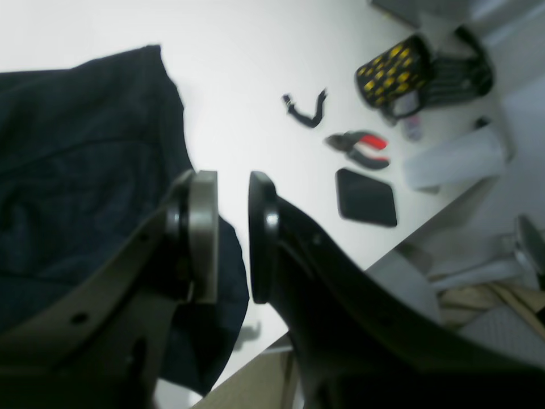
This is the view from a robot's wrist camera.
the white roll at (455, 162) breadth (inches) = 2.9
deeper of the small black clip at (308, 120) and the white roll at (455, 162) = white roll
